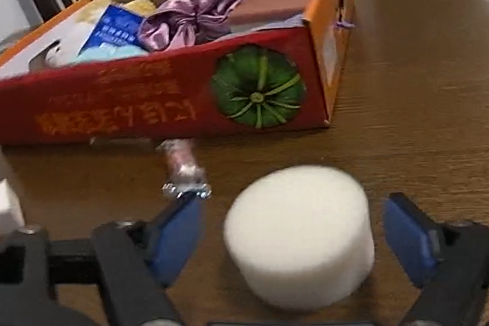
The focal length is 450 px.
Question: Sweeping your eyes right to left across the picture, which one do you see second, the small wrapped candy at pixel (x=182, y=168) or the round white sponge?
Answer: the small wrapped candy

Question: Starting above the round white sponge, does the gripper need to move left in the image to reach the small wrapped candy at pixel (x=182, y=168)?
Answer: yes

